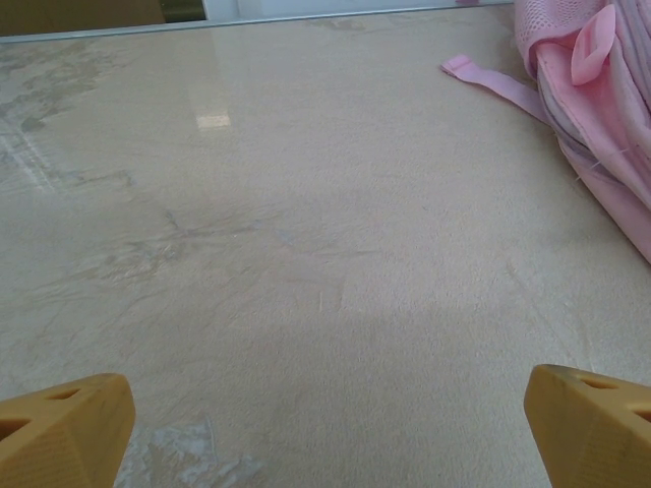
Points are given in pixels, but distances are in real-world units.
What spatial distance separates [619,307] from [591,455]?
5.16 inches

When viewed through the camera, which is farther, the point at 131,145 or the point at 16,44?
the point at 16,44

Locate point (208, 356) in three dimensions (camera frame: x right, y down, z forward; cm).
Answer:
(-4.7, 4.8, 16.6)

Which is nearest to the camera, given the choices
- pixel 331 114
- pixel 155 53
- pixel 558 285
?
pixel 558 285

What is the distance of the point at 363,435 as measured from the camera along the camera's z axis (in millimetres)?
145

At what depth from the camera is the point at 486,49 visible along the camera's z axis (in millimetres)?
319

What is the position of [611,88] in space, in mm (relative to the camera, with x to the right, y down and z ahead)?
(150, -79, 203)

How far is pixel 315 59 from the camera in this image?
31.5 centimetres

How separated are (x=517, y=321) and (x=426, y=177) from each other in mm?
95

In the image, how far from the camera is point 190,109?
278mm

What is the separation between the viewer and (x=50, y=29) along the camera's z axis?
0.363 m

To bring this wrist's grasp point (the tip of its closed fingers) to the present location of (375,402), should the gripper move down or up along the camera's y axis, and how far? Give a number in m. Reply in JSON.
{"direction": "down", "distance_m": 0.028}

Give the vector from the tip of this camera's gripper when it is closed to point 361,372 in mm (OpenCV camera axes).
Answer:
(15, 19, 66)

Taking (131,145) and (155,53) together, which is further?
(155,53)

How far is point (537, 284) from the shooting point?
182 millimetres

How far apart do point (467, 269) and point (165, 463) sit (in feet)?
0.490

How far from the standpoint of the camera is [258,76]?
0.302 metres

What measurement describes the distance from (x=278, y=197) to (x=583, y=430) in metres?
0.175

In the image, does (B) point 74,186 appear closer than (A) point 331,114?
Yes

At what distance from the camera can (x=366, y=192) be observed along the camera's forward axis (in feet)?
0.727

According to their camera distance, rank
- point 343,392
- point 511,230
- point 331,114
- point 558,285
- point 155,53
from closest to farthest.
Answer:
1. point 343,392
2. point 558,285
3. point 511,230
4. point 331,114
5. point 155,53

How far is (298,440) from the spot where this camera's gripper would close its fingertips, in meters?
0.065

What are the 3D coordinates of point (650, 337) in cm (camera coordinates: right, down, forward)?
(13.8, 4.0, 16.5)

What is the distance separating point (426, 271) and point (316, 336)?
6.1cm

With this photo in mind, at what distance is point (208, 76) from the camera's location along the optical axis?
304mm

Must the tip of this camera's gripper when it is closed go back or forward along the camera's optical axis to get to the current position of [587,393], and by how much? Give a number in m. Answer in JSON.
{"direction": "back", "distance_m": 0.020}

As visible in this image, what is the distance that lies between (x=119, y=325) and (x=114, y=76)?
22.6 centimetres
